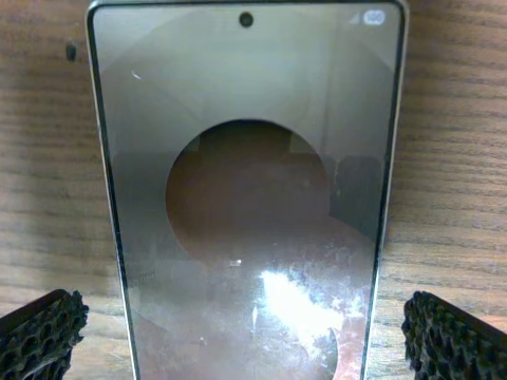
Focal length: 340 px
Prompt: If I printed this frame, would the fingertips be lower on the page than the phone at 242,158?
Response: Yes

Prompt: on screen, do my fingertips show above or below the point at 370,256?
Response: Below

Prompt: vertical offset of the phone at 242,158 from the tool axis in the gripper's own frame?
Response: Up: 4.0 centimeters

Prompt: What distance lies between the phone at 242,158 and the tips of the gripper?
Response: About 4.2 centimeters

